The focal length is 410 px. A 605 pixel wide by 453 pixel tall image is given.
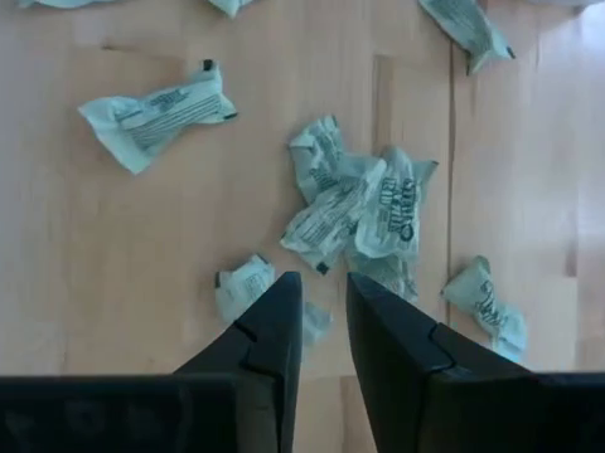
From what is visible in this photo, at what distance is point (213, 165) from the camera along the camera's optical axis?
17.5 cm

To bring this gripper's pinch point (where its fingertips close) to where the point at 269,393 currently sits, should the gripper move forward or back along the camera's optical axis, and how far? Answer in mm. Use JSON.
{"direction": "back", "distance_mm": 53}

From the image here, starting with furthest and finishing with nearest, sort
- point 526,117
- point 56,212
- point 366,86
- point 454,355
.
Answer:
point 526,117
point 366,86
point 56,212
point 454,355

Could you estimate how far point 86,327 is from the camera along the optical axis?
0.161 metres

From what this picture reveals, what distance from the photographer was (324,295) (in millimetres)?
190

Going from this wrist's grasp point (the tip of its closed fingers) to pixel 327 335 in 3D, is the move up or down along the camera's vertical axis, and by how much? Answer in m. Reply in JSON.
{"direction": "down", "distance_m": 0.032}

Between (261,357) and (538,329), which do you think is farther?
(538,329)

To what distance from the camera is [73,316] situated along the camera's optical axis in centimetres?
16.0

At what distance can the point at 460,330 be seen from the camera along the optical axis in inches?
8.36

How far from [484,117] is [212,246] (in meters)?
0.155

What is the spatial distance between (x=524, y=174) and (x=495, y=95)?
0.046m

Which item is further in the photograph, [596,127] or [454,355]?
[596,127]

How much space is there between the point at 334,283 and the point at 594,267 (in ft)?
0.527

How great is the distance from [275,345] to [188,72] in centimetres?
14.1

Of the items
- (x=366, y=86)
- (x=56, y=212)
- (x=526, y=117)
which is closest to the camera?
(x=56, y=212)

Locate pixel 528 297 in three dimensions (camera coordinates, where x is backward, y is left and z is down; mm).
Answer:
(-225, -123, 39)

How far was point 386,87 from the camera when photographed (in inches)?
7.83

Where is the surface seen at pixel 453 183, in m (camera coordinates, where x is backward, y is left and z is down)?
(-0.210, -0.077, -0.022)

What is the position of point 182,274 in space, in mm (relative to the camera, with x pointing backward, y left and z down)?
(-172, 51, 20)

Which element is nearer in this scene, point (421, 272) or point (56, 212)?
point (56, 212)

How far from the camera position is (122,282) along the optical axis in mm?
165

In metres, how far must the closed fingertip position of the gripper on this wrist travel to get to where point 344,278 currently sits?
0.084

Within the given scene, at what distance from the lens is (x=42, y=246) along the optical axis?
0.512ft

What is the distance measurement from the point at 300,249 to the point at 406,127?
0.081 m

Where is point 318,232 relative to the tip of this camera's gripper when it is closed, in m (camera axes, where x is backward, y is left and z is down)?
(-0.070, 0.001, -0.016)

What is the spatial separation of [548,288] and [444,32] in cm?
15.0

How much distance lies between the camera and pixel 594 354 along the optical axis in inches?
9.40
